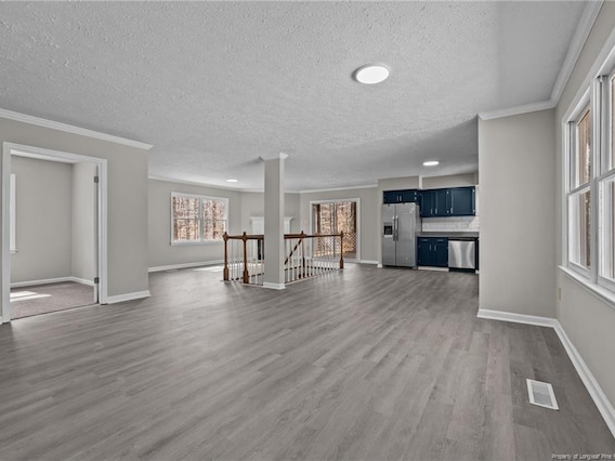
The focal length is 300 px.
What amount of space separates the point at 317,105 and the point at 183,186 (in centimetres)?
662

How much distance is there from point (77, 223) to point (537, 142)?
27.2 feet

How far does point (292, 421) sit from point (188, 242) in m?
8.03

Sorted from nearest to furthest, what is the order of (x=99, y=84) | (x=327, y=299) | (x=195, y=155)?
(x=99, y=84) → (x=327, y=299) → (x=195, y=155)

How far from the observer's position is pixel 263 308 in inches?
161

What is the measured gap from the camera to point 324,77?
2666mm

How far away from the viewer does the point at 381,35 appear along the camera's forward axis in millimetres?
2057

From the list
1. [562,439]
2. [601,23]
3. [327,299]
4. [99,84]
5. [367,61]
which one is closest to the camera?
[562,439]

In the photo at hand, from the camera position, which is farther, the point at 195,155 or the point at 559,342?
the point at 195,155

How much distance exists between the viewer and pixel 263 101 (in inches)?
126

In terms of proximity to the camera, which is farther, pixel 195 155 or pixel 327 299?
pixel 195 155

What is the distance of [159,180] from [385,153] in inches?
241

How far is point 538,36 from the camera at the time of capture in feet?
6.65

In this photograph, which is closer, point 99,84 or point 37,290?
point 99,84

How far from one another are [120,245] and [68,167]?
3488 mm

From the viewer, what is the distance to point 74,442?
156 cm

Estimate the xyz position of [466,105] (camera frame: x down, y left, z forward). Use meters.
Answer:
(-1.39, -1.77, 3.21)

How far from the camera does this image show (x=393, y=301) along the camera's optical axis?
434 cm

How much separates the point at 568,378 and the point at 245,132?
4313mm

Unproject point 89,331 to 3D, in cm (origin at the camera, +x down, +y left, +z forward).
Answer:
(109, 233, 330)

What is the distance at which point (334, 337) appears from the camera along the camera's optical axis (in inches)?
117

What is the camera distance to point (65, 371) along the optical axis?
7.75ft

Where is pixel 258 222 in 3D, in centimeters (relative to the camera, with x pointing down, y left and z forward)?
(-28, 170, 1045)
